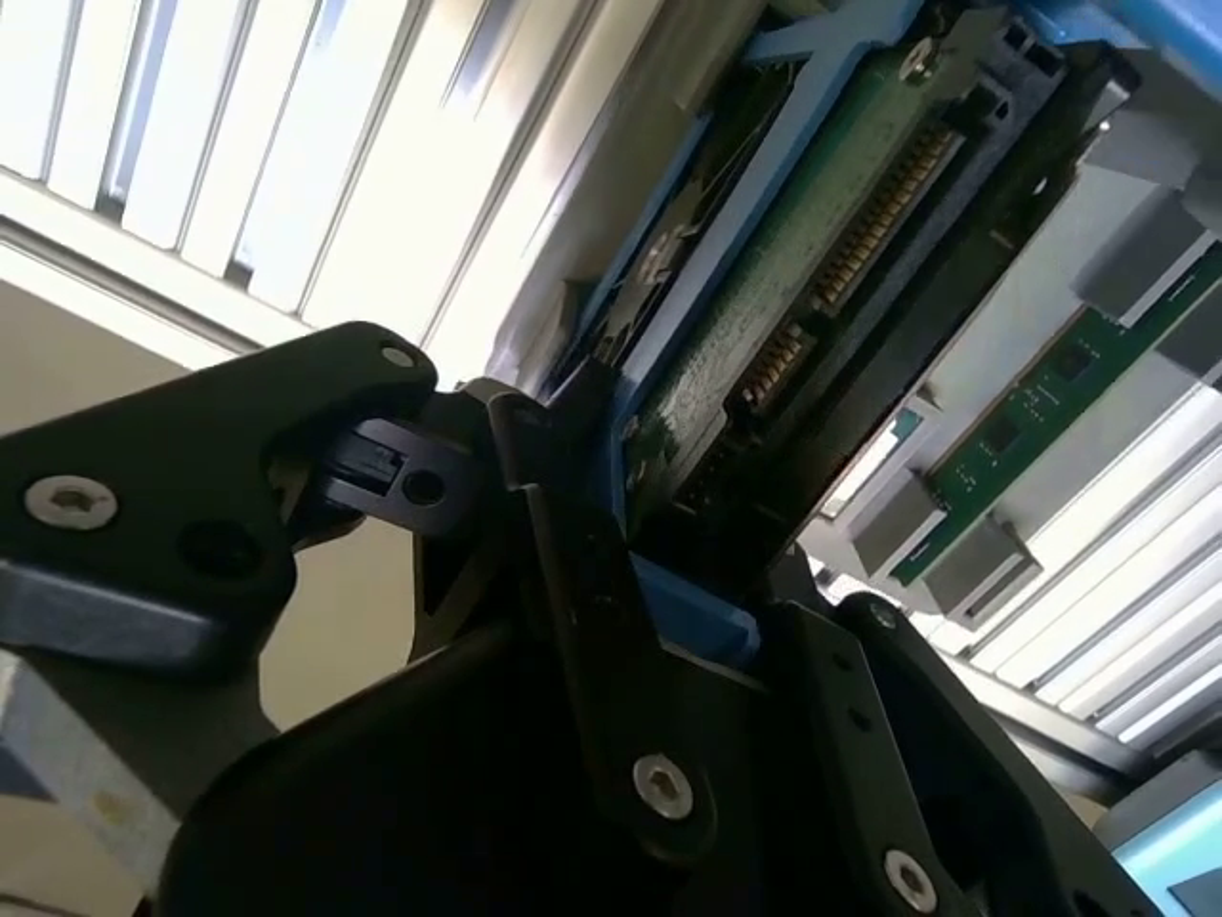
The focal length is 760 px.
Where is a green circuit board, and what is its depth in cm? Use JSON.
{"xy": [1096, 348], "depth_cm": 23.0}
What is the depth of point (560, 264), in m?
0.240
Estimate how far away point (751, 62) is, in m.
0.170
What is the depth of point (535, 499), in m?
0.096
